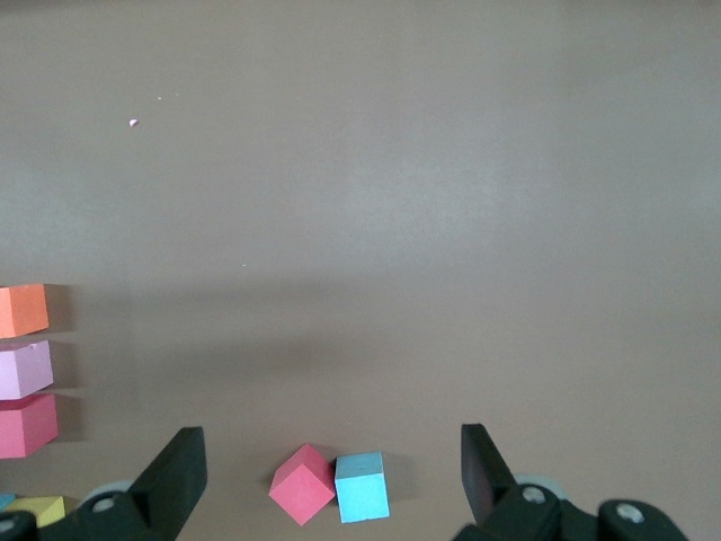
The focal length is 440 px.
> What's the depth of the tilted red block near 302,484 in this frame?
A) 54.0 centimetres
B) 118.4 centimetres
A
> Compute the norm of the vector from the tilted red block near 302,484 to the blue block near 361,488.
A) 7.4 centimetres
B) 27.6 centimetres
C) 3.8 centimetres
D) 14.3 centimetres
A
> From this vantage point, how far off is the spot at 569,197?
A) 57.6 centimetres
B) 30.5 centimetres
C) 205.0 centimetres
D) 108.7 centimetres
A
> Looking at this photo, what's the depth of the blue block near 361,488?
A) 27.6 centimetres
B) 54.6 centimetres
B
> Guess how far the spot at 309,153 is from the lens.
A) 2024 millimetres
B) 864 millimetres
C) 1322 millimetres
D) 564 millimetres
D
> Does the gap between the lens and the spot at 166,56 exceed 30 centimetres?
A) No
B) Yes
B
